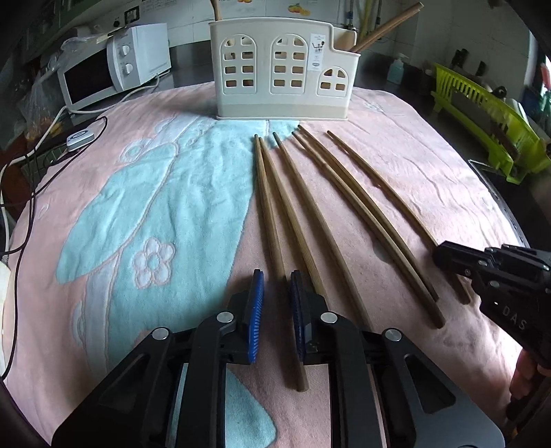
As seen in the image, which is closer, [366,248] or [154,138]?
[366,248]

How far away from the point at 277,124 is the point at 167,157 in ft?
0.47

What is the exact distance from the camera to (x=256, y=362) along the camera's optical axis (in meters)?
0.10

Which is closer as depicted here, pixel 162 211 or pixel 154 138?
pixel 162 211

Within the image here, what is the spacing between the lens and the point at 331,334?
6.7 centimetres

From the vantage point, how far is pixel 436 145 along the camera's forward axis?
0.890 feet

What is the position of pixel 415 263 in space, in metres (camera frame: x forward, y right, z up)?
(0.134, 0.104, -0.030)

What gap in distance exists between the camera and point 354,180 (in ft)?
0.61

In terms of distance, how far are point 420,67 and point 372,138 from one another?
90.2 cm

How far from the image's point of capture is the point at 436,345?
97 millimetres

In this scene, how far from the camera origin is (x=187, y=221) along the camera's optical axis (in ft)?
0.51

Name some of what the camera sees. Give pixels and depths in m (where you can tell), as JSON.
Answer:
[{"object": "soap bottle", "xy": [395, 69], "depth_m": 0.651}, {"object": "green dish rack", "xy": [488, 114]}, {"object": "white microwave", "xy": [114, 72]}, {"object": "cream utensil holder", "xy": [281, 79], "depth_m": 0.224}]

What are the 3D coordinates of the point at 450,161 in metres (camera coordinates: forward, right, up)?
(0.241, 0.273, 0.096)

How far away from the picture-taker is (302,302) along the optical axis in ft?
0.28

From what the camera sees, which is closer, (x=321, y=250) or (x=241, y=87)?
(x=321, y=250)

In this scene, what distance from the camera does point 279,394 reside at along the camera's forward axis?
87 mm

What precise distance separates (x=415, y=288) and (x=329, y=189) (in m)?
0.11

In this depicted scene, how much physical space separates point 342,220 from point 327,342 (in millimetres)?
109
